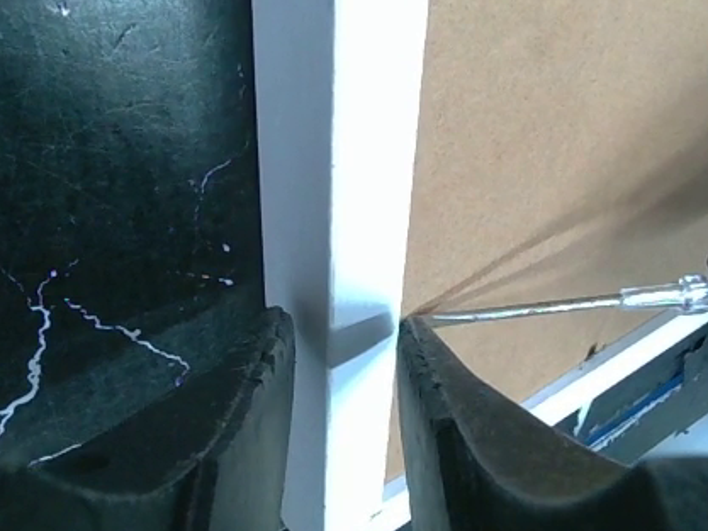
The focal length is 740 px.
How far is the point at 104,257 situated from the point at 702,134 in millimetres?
164

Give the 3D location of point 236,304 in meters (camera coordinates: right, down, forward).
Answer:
(-0.025, 0.008, 0.161)

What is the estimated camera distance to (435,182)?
144mm

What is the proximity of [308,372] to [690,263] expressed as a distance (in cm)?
16.4

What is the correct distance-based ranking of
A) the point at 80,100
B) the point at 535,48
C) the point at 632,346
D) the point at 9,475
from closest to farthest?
1. the point at 9,475
2. the point at 80,100
3. the point at 535,48
4. the point at 632,346

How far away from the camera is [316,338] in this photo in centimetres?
14.5

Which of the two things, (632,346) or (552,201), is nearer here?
(552,201)

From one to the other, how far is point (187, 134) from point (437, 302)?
7.0 centimetres

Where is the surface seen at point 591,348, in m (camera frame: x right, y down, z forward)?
(0.077, 0.027, 0.239)

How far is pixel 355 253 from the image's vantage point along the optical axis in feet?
0.438

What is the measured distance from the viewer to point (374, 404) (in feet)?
0.544

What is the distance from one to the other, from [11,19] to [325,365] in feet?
0.273

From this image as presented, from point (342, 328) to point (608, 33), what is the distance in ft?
0.273

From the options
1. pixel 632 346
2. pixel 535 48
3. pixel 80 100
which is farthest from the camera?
pixel 632 346

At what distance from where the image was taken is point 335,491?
176mm

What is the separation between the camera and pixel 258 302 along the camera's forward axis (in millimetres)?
165

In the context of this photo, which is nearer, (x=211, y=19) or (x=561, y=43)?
(x=211, y=19)

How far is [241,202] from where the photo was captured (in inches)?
5.76

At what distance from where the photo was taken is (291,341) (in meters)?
0.142

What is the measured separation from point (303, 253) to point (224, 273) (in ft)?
0.079

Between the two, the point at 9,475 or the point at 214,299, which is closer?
the point at 9,475

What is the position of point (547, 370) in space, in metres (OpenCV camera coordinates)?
(0.060, 0.032, 0.227)

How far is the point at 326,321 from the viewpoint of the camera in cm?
14.0
